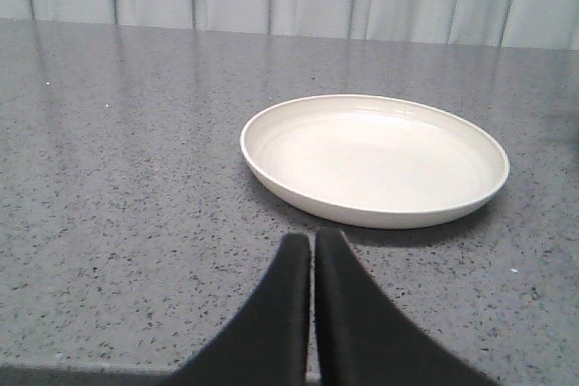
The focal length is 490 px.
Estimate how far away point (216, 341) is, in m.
0.073
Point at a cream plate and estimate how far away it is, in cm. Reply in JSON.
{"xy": [376, 157], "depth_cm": 39.7}
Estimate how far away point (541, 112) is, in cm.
53.1
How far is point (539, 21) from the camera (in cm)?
78.2
